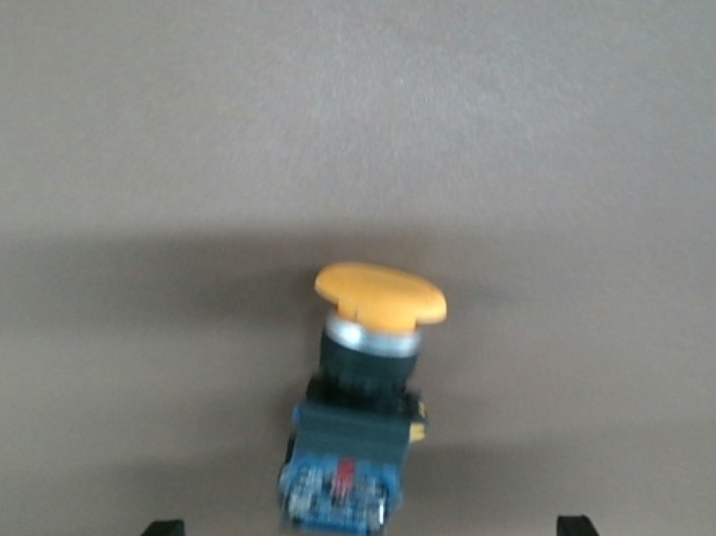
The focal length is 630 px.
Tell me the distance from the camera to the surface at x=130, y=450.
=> 0.211 m.
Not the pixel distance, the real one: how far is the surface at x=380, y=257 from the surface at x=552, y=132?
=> 0.068 m.
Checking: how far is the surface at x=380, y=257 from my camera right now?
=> 0.203 m.
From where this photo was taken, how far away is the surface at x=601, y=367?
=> 0.209 m.
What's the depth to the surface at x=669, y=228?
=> 0.202 m.
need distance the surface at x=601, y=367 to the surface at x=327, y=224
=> 0.105 m.
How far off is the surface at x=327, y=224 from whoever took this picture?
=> 0.202 m.
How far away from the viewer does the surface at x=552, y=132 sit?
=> 0.198 m.
